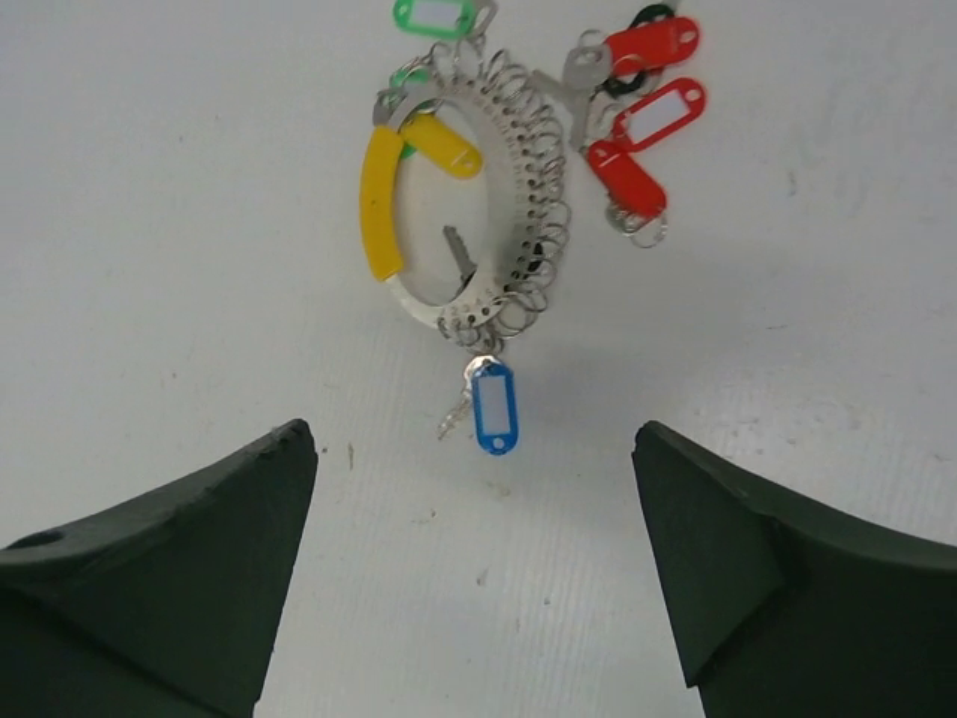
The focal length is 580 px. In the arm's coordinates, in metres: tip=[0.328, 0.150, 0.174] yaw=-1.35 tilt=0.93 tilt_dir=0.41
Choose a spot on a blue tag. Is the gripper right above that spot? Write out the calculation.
Blue tag: at (494, 382)
Spot straight below the gripper: (551, 404)
Gap right in the image ≈ -0.029 m
Gap up in the image ≈ 0.012 m
Image right, in the arm's axes = (cos(yaw), sin(yaw)) = (cos(-1.35), sin(-1.35)) = (0.219, -0.976)
Image up, in the arm's axes = (-sin(yaw), cos(yaw)) = (0.976, 0.219)
Move = gap right * image right + gap up * image up = -0.029 * (0.219, -0.976) + 0.012 * (0.976, 0.219) = (0.005, 0.031) m
Goal = tip + move = (0.328, 0.150) + (0.005, 0.031) = (0.333, 0.181) m
Distance to move = sqrt(0.005^2 + 0.031^2) = 0.031 m
Lined up (within 0.02 m)? 0.031 >= 0.02, so no
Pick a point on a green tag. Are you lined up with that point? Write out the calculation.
Green tag: at (416, 21)
Spot straight below the gripper: (551, 404)
Gap right in the image ≈ -0.074 m
Gap up in the image ≈ 0.209 m
Image right, in the arm's axes = (cos(yaw), sin(yaw)) = (cos(-1.35), sin(-1.35)) = (0.219, -0.976)
Image up, in the arm's axes = (-sin(yaw), cos(yaw)) = (0.976, 0.219)
Move = gap right * image right + gap up * image up = -0.074 * (0.219, -0.976) + 0.209 * (0.976, 0.219) = (0.188, 0.118) m
Goal = tip + move = (0.328, 0.150) + (0.188, 0.118) = (0.516, 0.268) m
Distance to move = sqrt(0.188^2 + 0.118^2) = 0.222 m
Lined up (within 0.02 m)? 0.222 >= 0.02, so no
